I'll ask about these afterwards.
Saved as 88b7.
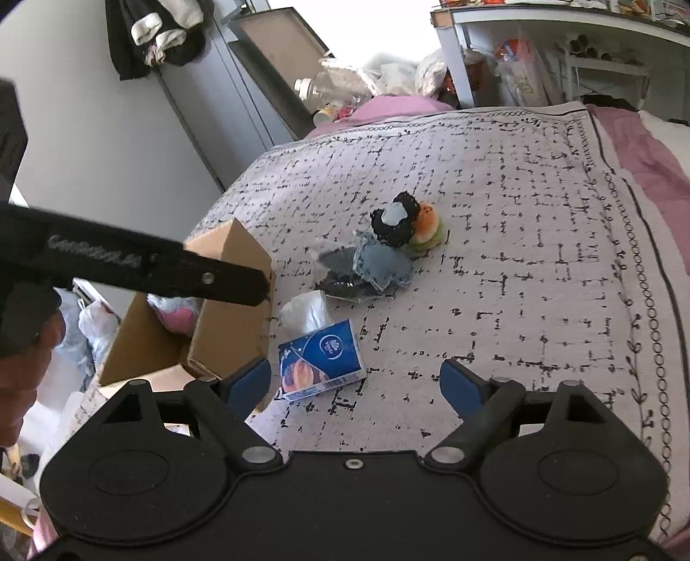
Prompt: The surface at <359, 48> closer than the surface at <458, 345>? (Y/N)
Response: N.

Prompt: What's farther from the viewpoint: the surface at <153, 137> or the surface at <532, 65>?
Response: As for the surface at <153, 137> and the surface at <532, 65>, the farther away is the surface at <153, 137>.

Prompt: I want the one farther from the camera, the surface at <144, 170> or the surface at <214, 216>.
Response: Measured from the camera, the farther of the surface at <144, 170> and the surface at <214, 216> is the surface at <144, 170>.

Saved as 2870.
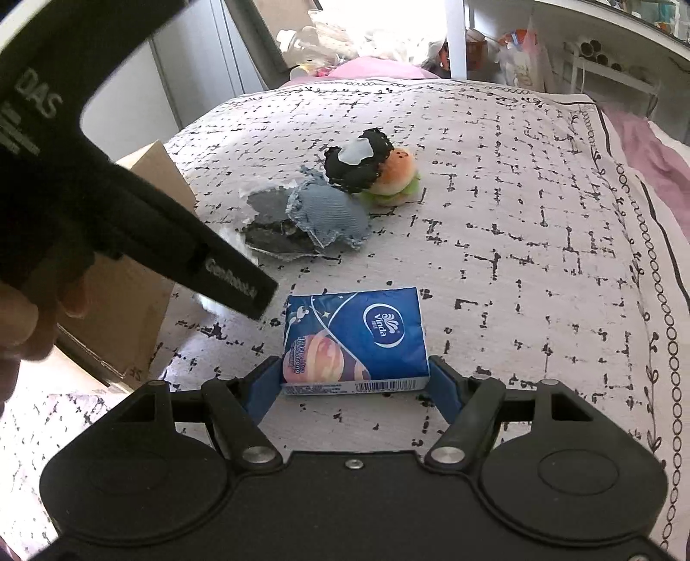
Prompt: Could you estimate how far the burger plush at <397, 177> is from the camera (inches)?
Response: Measured from the camera, the burger plush at <397, 177> is 8.9 inches away.

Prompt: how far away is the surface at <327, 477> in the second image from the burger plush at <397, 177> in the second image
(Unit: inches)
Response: The burger plush at <397, 177> in the second image and the surface at <327, 477> in the second image are 8.3 inches apart.

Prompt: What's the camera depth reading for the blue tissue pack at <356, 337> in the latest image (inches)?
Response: The blue tissue pack at <356, 337> in the latest image appears at a camera distance of 5.5 inches.

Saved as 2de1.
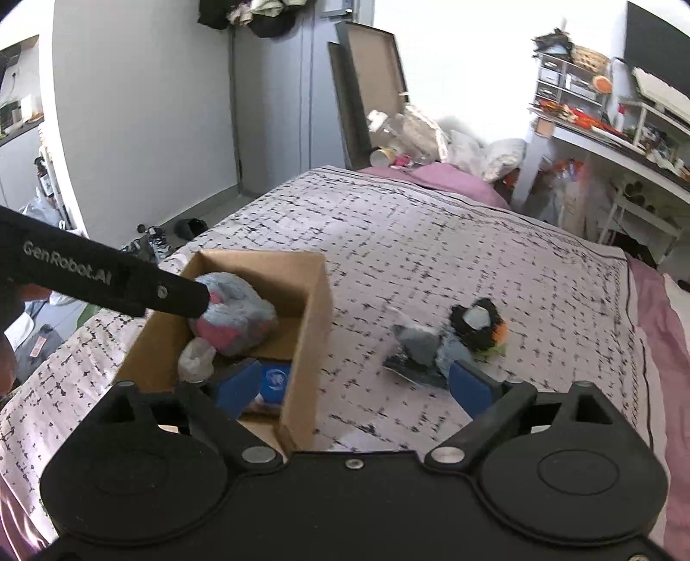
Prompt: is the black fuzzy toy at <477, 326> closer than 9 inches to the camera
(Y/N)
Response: N.

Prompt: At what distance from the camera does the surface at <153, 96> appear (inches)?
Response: The camera sees the surface at <153, 96> at a depth of 40.2 inches.

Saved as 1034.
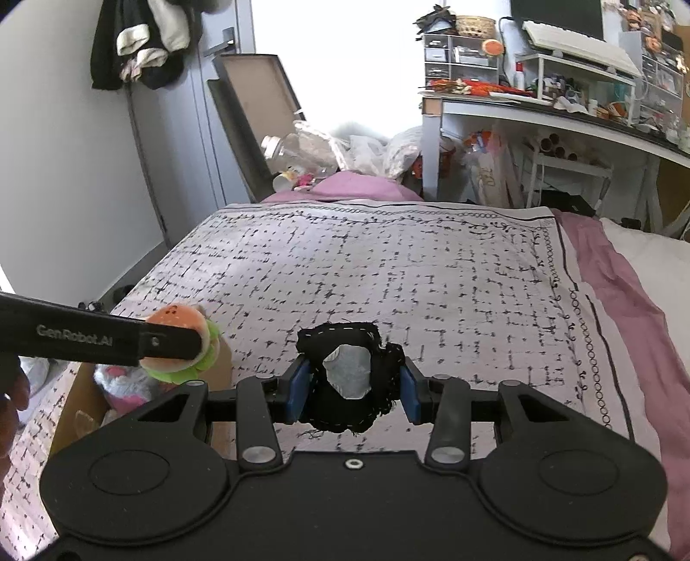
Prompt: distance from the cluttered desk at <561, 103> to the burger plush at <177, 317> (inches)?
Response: From the cluttered desk at <561, 103> to the burger plush at <177, 317> it is 35.2 inches.

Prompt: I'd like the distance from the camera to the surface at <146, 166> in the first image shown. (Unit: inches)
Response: The picture puts the surface at <146, 166> in the first image shown at a depth of 50.4 inches.

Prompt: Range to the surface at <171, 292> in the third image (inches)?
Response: The camera depth at the surface at <171, 292> in the third image is 5.1 inches.

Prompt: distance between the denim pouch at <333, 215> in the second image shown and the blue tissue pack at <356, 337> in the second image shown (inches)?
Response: distance from the denim pouch at <333, 215> in the second image shown to the blue tissue pack at <356, 337> in the second image shown is roughly 3.8 inches

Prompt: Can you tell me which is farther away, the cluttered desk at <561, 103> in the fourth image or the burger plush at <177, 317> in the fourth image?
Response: When the cluttered desk at <561, 103> in the fourth image and the burger plush at <177, 317> in the fourth image are compared by camera distance, the farther is the cluttered desk.

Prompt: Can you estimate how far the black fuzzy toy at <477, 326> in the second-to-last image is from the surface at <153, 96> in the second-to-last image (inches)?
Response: Straight-line distance, the surface at <153, 96> in the second-to-last image to the black fuzzy toy at <477, 326> in the second-to-last image: 58.9 inches.

